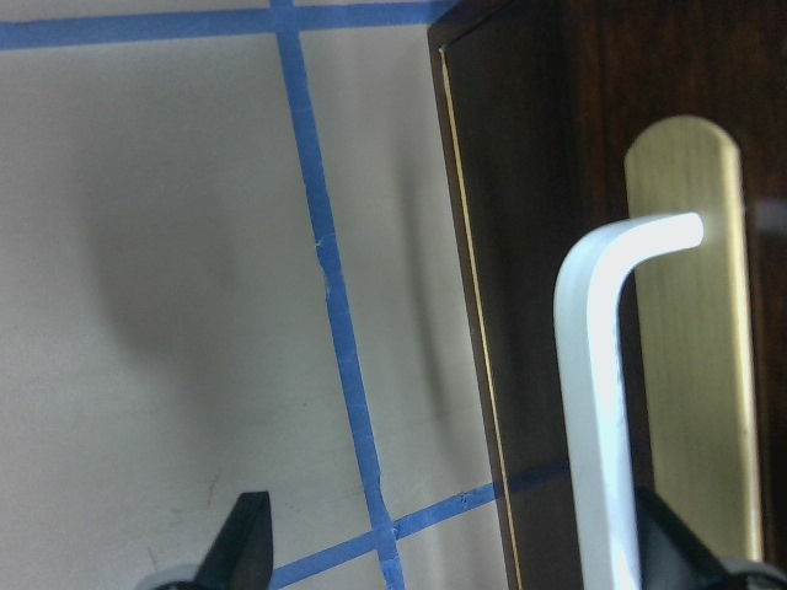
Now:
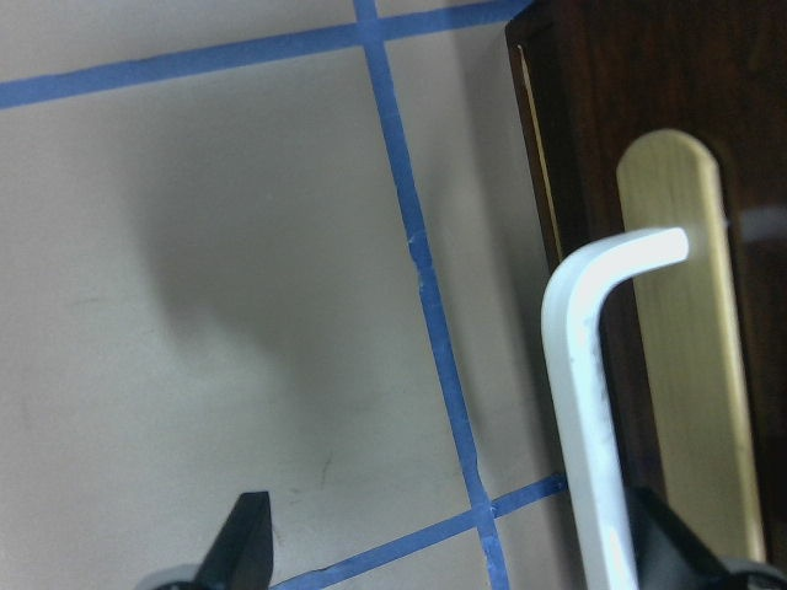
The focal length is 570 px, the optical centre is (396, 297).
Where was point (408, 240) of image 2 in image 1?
[316, 242]
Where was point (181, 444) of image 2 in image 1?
[44, 457]
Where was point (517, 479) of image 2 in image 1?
[421, 499]
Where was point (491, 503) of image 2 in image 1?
[393, 524]
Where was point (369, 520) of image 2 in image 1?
hidden
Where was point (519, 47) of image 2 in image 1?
[440, 51]
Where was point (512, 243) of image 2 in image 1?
[425, 253]
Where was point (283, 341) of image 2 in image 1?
[171, 345]
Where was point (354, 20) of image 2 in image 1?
[267, 5]
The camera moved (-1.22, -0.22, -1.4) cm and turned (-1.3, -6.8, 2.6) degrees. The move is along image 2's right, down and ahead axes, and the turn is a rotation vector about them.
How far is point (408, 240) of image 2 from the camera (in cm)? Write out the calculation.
Match in image 1: (316, 242)
Lens distortion: small
With the camera's turn undone = (316, 242) rotated by (1.3, 6.8, -2.6) degrees = (381, 232)
Shift in x = 381 − 408 = -27 px
Pixels from centre = 381 − 396 = -15 px
Depth = (focal length × move right − pixels from centre × move ahead) / shift = (570 × (-1.22) − (-15) × (-1.4)) / (-27) = (-695.4 − 21) / (-27) = -716.4 / (-27) = 26.5 cm
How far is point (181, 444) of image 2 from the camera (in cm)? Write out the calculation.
Match in image 1: (44, 457)
Lens distortion: small
With the camera's turn undone = (44, 457) rotated by (1.3, 6.8, -2.6) degrees = (140, 447)
Shift in x = 140 − 181 = -41 px
Pixels from centre = 140 − 396 = -256 px
Depth = (focal length × move right − pixels from centre × move ahead) / shift = (570 × (-1.22) − (-256) × (-1.4)) / (-41) = (-695.4 − 358.4) / (-41) = -1053.8 / (-41) = 25.7 cm
